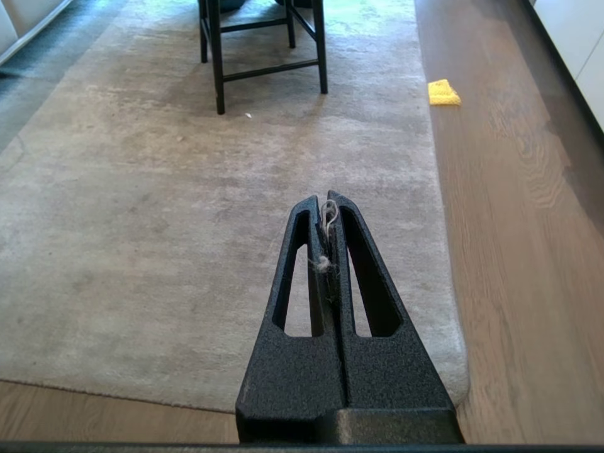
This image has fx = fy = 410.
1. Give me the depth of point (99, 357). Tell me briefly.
I'd estimate 90 cm.
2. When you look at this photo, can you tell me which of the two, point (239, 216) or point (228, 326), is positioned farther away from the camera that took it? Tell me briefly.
Probably point (239, 216).
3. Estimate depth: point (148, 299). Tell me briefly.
It's about 99 cm away.
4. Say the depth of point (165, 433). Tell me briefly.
It's about 82 cm away.
